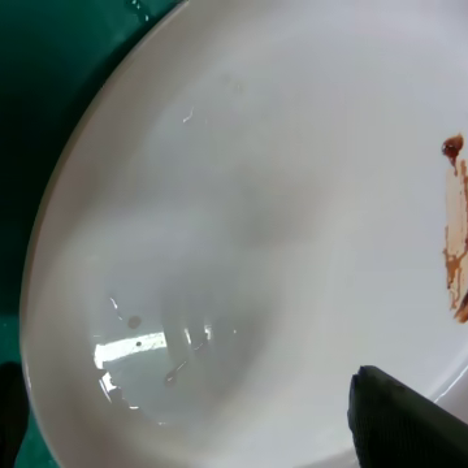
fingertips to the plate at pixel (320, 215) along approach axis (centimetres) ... 5
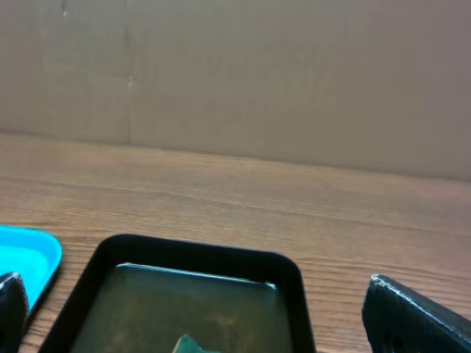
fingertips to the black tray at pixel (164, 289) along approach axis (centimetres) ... 18
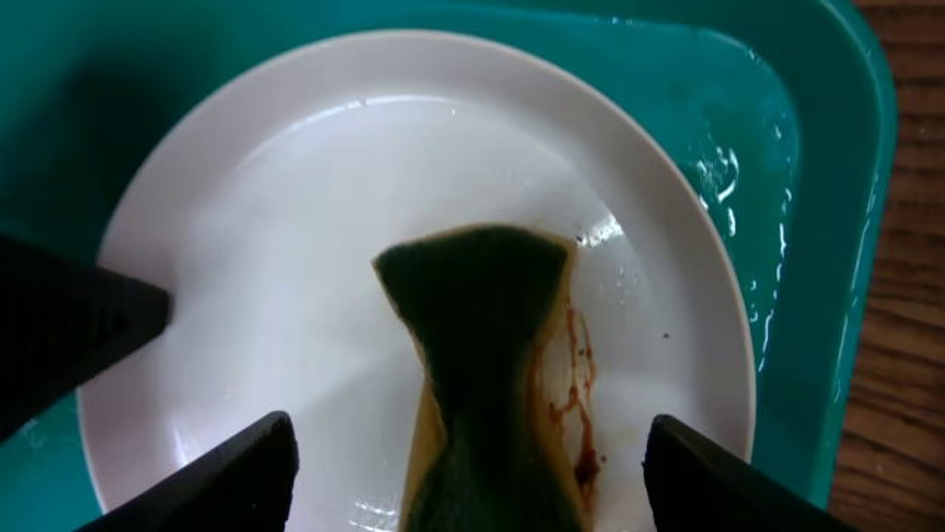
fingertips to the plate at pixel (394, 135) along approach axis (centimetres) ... 8
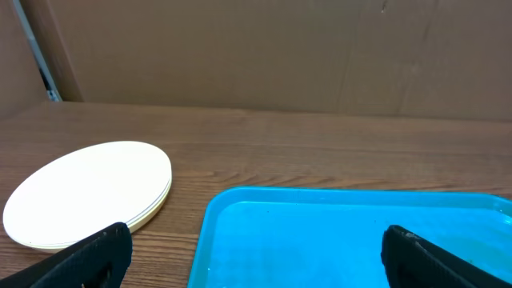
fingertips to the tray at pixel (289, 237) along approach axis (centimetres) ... 15
